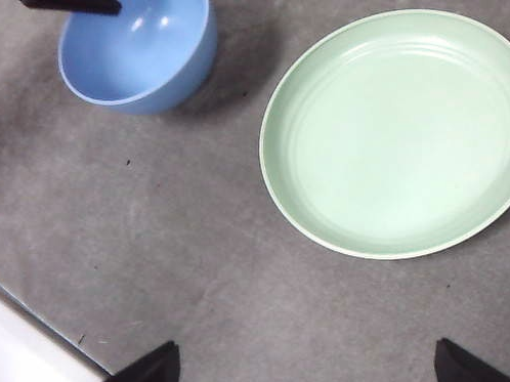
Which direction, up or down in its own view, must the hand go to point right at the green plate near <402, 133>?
up
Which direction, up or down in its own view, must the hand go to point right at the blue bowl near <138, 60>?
up
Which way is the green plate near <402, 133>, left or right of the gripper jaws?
right
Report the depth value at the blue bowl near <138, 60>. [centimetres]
43.8 cm
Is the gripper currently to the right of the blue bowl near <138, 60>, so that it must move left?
yes
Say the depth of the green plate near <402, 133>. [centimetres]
35.7 cm
